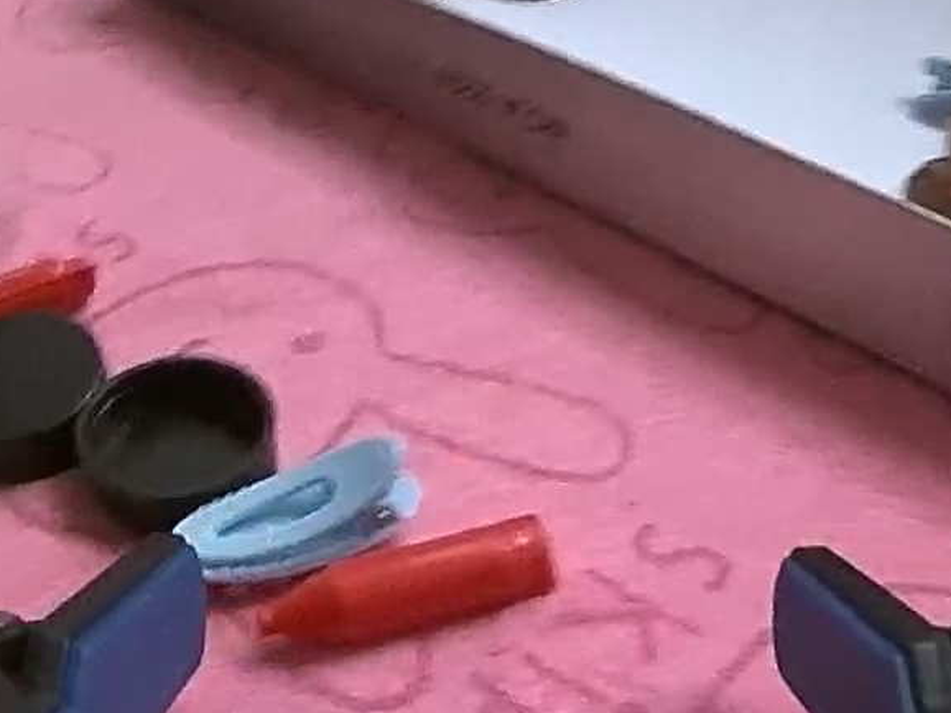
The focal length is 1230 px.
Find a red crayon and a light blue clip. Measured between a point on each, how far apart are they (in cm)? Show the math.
Red crayon: at (418, 583), depth ≈ 17.7 cm
Light blue clip: at (295, 517), depth ≈ 18.6 cm
Difference across the image ≈ 2.1 cm
Depth difference = 18.6 - 17.7 = 0.9 cm
Total distance = sqrt(difference across the image^2 + depth difference^2) = sqrt(2.1^2 + 0.9^2) = 2.3 cm
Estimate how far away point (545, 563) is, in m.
0.184
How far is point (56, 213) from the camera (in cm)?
26.5
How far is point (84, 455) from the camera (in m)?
0.194
